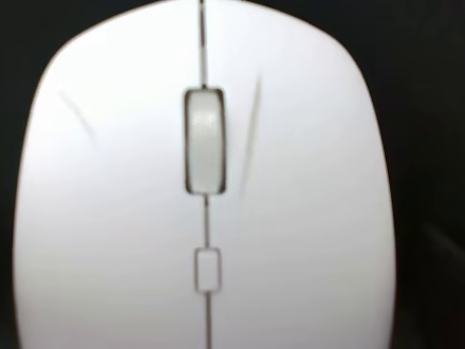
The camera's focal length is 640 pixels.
Quick one: depth of the mouse at (205, 191)? Report lengths in inches. Digits only.

3.9

